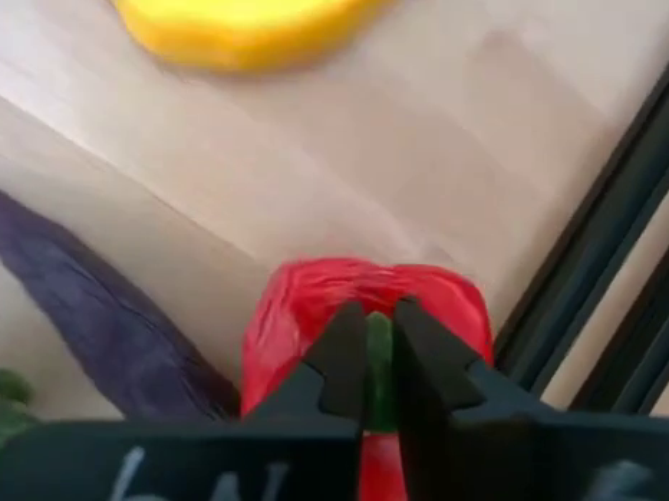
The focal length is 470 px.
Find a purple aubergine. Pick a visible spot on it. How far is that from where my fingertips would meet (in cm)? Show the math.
Where the fingertips would meet: at (367, 326), depth ≈ 10.9 cm
Purple aubergine: at (144, 363), depth ≈ 15.5 cm
Ahead = object depth − fingertip depth = 15.5 − 10.9 = 4.6 cm
Right of the fingertips ≈ -7.0 cm
Down from the fingertips ≈ 2.1 cm
Total distance = √(ahead² + right² + down²) = √(4.6² + (-7.0)² + 2.1²) = 8.6 cm
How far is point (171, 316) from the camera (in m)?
0.181
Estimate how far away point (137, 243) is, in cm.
17.7
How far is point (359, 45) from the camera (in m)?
0.190
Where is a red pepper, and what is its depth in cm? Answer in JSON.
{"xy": [313, 284], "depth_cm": 12.1}
